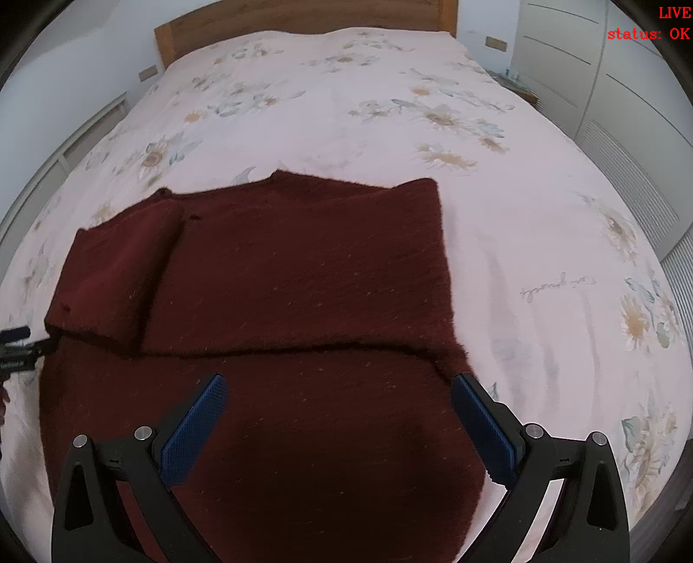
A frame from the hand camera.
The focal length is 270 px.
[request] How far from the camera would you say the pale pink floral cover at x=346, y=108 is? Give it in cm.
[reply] 42.2
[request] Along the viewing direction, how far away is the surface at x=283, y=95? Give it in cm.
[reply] 49.8
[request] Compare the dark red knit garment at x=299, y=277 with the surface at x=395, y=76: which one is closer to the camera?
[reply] dark red knit garment at x=299, y=277
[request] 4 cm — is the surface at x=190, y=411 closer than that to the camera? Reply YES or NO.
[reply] NO
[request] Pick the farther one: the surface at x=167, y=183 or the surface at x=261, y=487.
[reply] surface at x=167, y=183
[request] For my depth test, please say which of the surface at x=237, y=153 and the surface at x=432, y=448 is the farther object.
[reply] surface at x=237, y=153
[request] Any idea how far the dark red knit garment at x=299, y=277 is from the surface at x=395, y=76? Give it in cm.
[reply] 73.8
